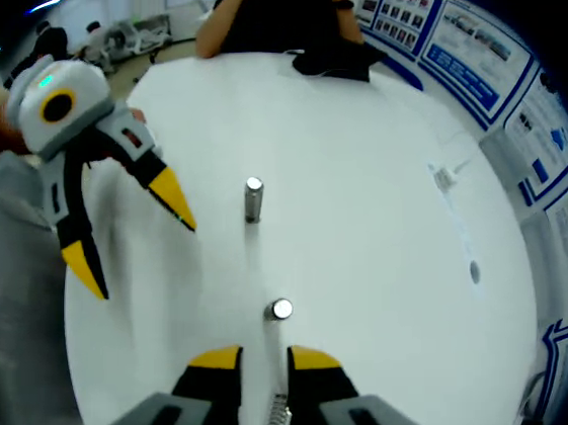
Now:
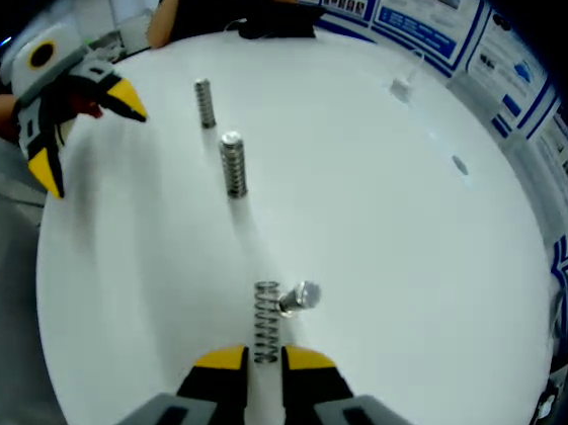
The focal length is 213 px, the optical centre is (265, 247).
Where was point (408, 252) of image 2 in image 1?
[394, 372]
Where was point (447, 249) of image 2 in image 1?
[429, 366]
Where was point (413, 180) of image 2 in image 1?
[424, 303]
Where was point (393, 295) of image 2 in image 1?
hidden
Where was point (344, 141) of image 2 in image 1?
[377, 260]
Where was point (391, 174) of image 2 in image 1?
[406, 299]
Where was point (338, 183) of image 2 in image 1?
[358, 312]
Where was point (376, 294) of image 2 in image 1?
hidden
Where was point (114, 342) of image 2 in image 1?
hidden
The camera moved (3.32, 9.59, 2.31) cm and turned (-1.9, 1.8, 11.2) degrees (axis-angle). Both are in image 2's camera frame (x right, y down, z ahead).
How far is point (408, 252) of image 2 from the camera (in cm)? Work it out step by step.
In image 1: (394, 372)
Lens distortion: too large to triangulate
Depth ≈ 15.3 cm
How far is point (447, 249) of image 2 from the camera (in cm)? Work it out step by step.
In image 1: (429, 366)
Lens distortion: too large to triangulate
Depth ≈ 15.8 cm
